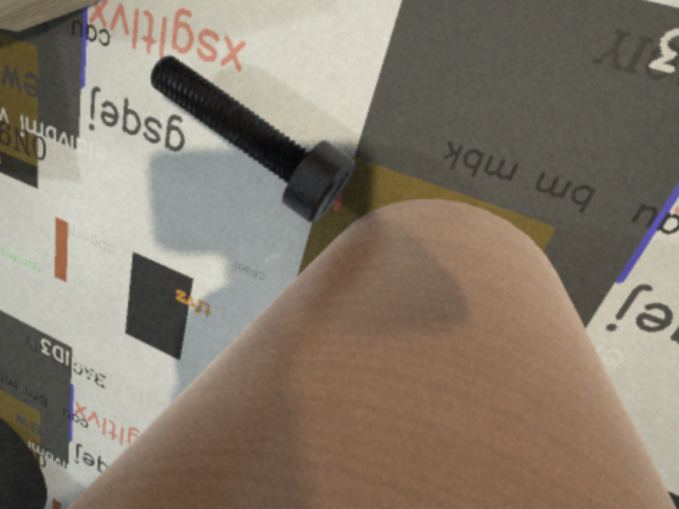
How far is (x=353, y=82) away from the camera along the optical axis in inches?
4.67

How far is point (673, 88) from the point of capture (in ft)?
0.323

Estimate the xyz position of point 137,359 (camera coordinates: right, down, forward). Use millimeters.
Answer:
(-92, 47, 186)

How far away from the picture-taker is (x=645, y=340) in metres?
0.120

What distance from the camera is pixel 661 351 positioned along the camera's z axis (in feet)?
0.393

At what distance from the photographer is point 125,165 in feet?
0.499

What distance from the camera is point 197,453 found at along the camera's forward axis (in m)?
0.037

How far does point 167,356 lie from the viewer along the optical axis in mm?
180

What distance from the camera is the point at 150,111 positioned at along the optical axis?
14.1cm
